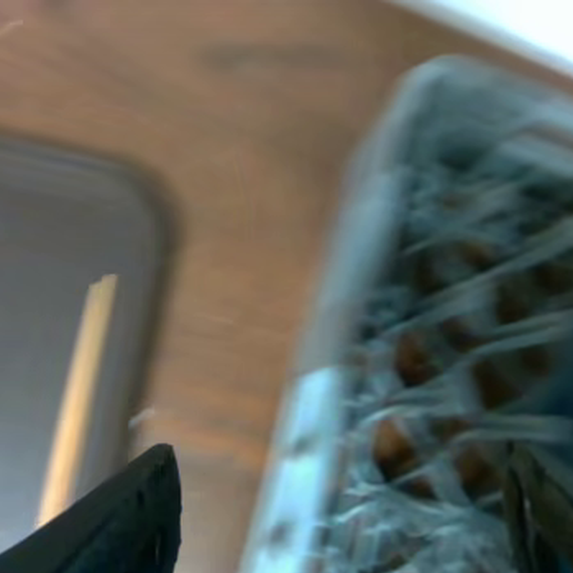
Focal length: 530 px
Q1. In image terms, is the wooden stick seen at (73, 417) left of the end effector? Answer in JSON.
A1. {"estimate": true}

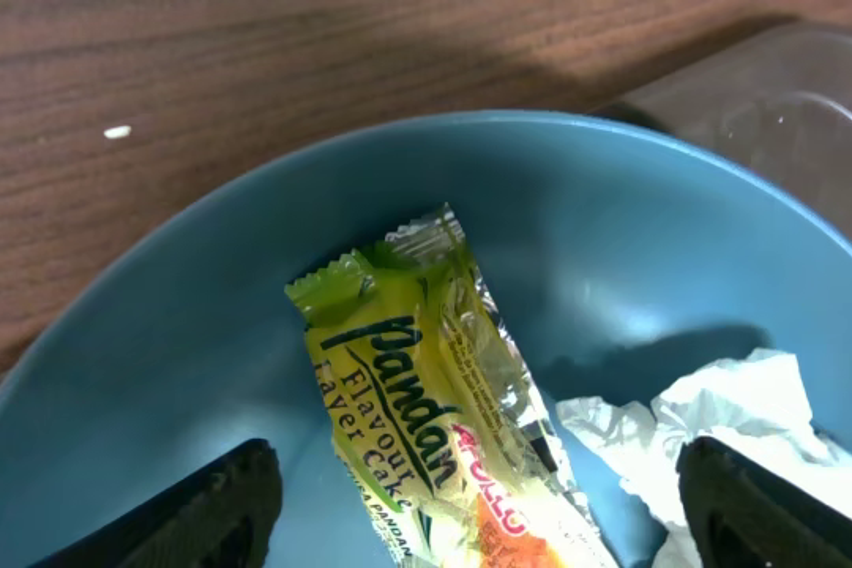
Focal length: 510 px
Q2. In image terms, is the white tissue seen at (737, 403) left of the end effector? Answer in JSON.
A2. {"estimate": false}

